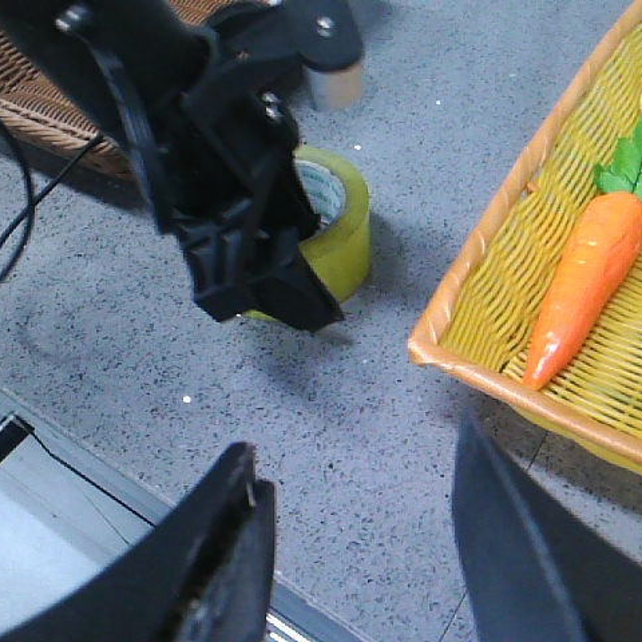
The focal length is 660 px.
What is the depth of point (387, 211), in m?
0.459
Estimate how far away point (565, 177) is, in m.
0.410
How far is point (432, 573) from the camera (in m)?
0.301
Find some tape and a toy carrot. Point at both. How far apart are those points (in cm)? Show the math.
Tape: at (337, 253), depth ≈ 37.4 cm
Toy carrot: at (605, 244), depth ≈ 36.8 cm
Offset in the image plane ≈ 14.9 cm
Depth offset = 37.4 - 36.8 = 0.6 cm
Straight-line distance = √(offset in the image plane² + depth offset²) = √(14.9² + 0.6²) = 14.9 cm
